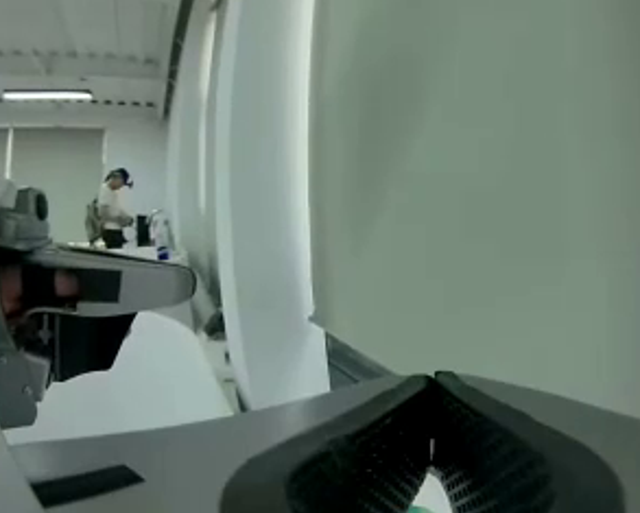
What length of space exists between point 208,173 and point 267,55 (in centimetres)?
168.4

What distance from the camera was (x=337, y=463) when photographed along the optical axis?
75 mm

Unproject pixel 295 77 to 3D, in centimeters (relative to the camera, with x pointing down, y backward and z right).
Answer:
(-44.7, -78.4, -8.1)

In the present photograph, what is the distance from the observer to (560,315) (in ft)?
0.897

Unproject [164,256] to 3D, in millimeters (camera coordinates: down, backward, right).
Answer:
(12, -1732, -796)

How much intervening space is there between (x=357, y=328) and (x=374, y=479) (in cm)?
58.4

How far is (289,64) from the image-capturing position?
30.38 inches

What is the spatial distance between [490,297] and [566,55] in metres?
0.287

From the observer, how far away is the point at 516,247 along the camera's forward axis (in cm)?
31.3

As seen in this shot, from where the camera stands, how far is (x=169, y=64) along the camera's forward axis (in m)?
3.783

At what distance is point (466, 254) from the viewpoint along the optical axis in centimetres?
38.2

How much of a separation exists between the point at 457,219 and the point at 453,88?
0.576 ft

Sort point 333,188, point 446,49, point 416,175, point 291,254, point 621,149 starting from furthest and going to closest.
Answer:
point 291,254, point 333,188, point 416,175, point 446,49, point 621,149

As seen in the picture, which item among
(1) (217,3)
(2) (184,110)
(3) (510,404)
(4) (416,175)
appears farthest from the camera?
(2) (184,110)

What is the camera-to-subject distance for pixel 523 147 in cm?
28.8

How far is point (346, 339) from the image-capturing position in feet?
2.326

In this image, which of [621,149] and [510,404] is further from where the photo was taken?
[621,149]

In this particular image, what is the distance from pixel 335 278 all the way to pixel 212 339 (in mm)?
1205

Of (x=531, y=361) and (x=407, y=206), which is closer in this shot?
(x=531, y=361)

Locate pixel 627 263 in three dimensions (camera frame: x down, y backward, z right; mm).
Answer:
(15, -204, 261)

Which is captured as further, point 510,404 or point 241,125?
point 241,125

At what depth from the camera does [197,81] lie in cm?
255.0

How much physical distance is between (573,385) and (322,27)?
34.15 inches
